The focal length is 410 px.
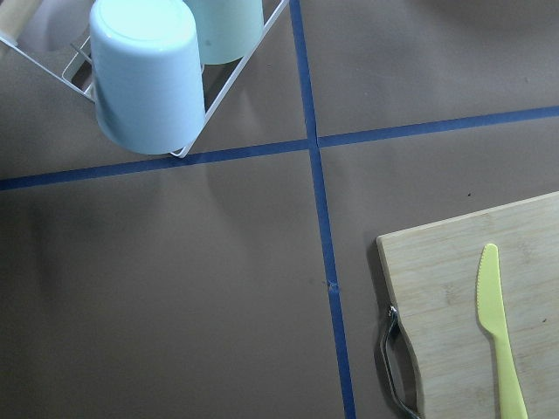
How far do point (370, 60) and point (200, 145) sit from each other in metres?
0.179

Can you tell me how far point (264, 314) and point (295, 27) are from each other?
0.888ft

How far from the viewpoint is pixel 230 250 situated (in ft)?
1.227

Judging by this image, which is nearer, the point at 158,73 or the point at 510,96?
the point at 158,73

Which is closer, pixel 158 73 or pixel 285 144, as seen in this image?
pixel 158 73

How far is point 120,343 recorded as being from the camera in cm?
36.8

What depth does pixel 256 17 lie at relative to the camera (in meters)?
0.284

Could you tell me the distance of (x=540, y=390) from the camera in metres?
0.355

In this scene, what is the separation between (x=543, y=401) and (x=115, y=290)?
1.295 feet

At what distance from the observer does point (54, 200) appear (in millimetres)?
374

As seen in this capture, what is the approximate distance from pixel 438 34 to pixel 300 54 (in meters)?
0.132

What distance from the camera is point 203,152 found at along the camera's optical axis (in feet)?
1.246

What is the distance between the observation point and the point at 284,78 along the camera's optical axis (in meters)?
0.382

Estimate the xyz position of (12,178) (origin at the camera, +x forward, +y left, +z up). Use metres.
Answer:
(0.375, 0.248, 0.030)

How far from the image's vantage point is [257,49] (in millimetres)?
383

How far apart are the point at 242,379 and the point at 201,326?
6.1 centimetres

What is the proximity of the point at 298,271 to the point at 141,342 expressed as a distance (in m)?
0.157

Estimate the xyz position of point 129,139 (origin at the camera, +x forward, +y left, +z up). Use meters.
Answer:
(0.267, 0.099, 0.047)

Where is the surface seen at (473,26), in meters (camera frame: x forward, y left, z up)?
(0.382, -0.184, 0.175)

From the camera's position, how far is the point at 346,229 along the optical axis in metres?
0.375
